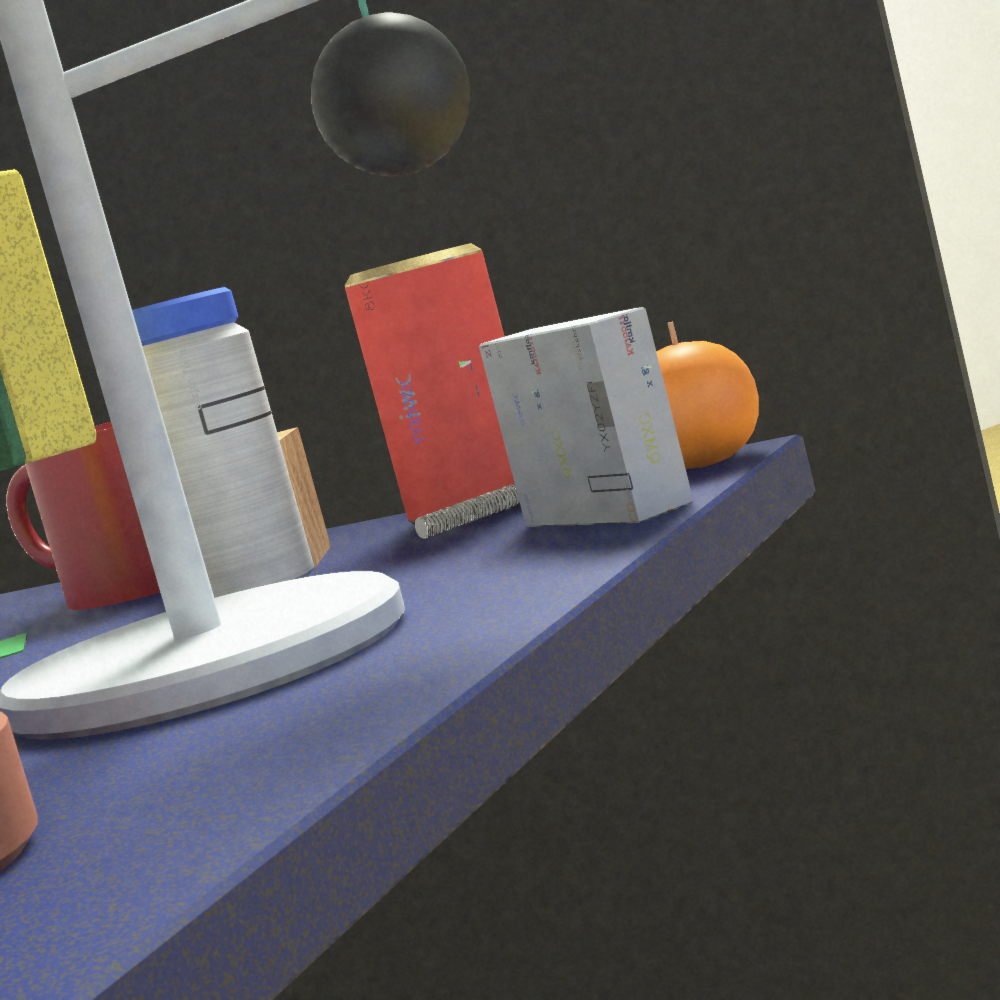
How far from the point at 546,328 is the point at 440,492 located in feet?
0.395

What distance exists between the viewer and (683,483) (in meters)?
0.712

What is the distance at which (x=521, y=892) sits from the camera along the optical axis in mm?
1360

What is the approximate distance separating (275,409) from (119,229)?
183 mm

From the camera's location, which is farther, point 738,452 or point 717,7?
point 717,7

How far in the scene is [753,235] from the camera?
1179mm

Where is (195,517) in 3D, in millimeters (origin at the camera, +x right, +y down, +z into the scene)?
(-124, 7, 735)

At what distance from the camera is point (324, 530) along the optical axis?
862 mm

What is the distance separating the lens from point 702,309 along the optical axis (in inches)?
47.39

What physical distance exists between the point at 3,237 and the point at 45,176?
0.279 ft

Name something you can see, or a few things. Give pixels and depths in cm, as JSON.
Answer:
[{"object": "bolt", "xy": [467, 511], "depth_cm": 79.8}, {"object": "ball", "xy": [390, 94], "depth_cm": 61.7}]

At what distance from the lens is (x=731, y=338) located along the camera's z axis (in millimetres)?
1200

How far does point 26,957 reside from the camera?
1.204 ft

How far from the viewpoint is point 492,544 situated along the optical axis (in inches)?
29.28

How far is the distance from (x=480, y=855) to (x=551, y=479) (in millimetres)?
686

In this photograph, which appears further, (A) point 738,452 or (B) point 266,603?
(A) point 738,452

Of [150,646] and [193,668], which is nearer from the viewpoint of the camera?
[193,668]

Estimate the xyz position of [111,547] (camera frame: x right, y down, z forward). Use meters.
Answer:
(-0.185, 0.023, 0.861)
